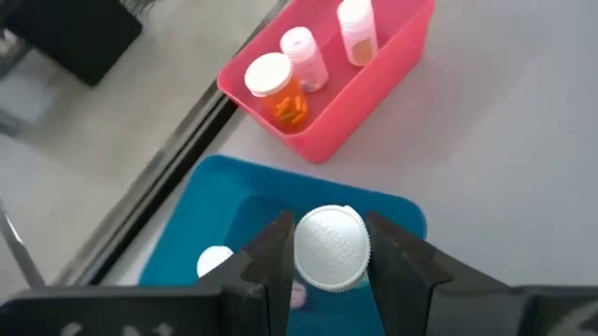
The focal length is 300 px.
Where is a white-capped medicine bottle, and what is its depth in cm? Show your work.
Location: (333, 247)
Opposite edges: (332, 205), (332, 291)
Apparent size = 291 - 205 = 86 px
Actual size ~ 2.6 cm
Distance from the camera = focal length * actual size / apparent size = 300 * 2.6 / 86 = 9.1 cm
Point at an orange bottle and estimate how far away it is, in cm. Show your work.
Location: (274, 83)
Opposite edges: (261, 101), (299, 82)
Apparent size = sqrt((299 - 261)**2 + (101 - 82)**2) = 42 px
Actual size ~ 3.9 cm
Distance from the camera = focal length * actual size / apparent size = 300 * 3.9 / 42 = 27.9 cm
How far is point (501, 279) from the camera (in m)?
0.205
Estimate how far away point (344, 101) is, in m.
0.243
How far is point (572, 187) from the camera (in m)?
0.215
